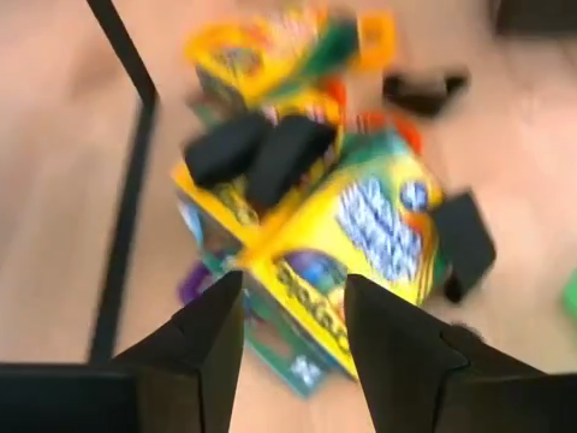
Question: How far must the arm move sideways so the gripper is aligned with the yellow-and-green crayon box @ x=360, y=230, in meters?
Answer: right: 0.035

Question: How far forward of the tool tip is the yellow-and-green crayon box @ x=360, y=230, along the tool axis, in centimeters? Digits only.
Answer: 6.0

